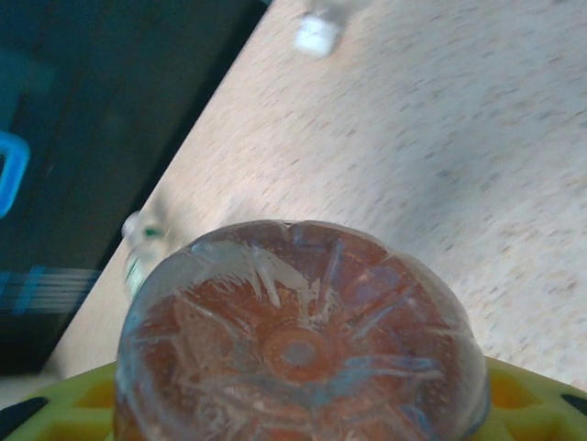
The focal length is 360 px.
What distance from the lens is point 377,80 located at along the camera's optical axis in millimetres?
257

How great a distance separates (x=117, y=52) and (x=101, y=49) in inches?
0.57

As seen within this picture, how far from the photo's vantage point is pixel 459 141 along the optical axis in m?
0.21

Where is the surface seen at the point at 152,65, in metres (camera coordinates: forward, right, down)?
(0.373, -0.149, -0.166)

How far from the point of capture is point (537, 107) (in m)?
0.19

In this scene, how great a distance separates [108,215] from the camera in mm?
511

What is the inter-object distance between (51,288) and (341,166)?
0.56 m

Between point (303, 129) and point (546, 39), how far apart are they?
172 millimetres

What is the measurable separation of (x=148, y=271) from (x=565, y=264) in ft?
1.08

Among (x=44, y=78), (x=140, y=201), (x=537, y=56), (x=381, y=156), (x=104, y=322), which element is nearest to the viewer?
(x=537, y=56)

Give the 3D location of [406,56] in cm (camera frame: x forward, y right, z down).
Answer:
(24.3, 7.6, -11.4)

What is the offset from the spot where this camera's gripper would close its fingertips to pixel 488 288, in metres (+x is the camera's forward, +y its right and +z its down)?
(0.100, 0.103, 0.000)

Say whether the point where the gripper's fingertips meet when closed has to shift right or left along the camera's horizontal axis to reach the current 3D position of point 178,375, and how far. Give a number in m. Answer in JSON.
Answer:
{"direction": "left", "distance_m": 0.020}

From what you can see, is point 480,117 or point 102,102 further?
point 102,102

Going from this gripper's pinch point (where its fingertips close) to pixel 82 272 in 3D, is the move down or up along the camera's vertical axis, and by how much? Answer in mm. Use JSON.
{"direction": "down", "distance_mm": 44}

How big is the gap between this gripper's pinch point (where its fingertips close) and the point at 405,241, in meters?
0.15

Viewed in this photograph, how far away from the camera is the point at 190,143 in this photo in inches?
17.01

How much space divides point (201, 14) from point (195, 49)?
0.04 m

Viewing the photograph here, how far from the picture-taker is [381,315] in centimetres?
6.5

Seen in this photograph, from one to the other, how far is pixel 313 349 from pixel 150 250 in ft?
1.14

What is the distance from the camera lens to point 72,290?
0.61 m

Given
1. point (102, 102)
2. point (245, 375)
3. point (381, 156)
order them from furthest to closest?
point (102, 102) > point (381, 156) > point (245, 375)

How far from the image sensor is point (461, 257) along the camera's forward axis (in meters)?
0.20

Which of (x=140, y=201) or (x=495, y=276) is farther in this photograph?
(x=140, y=201)

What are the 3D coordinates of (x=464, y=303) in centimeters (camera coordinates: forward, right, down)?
(20.0, 9.5, 4.4)

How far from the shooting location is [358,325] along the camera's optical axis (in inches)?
2.51
